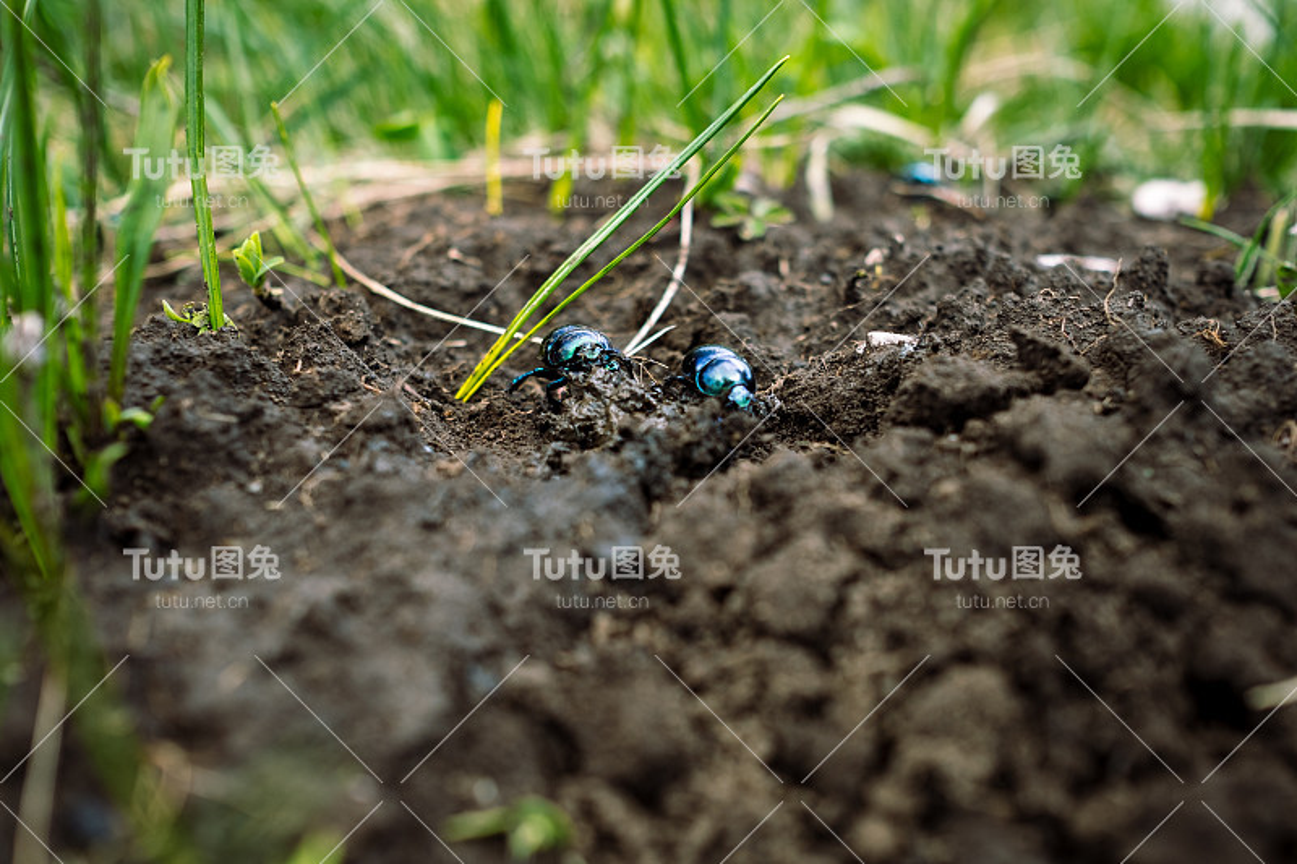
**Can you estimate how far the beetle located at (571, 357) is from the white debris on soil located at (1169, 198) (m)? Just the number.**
0.196

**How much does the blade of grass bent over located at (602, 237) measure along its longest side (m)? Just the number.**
0.085

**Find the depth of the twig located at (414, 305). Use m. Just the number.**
0.253

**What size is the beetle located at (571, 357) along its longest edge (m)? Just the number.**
0.021

